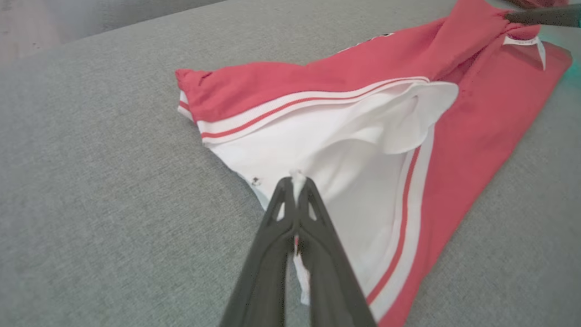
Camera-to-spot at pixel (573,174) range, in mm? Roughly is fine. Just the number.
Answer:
222
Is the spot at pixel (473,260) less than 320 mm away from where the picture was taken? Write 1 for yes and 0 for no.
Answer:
1
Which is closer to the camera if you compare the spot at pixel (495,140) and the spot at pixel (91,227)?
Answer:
spot at pixel (91,227)
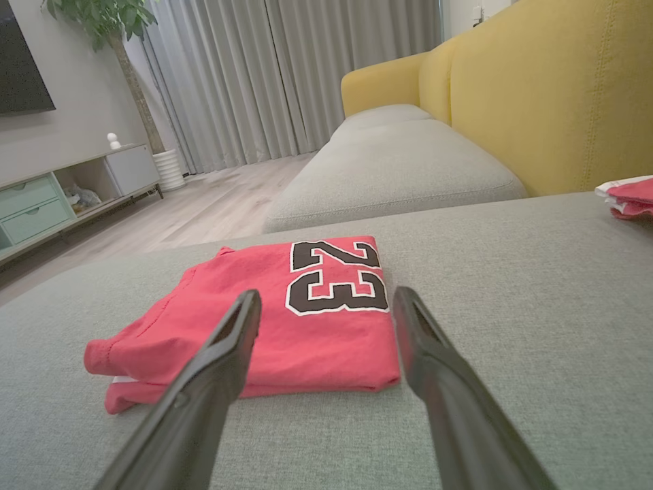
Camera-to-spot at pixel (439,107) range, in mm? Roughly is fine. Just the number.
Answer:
1744
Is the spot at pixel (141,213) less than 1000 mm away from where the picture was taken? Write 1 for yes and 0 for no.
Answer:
0
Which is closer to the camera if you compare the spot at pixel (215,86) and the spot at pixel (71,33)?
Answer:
spot at pixel (71,33)
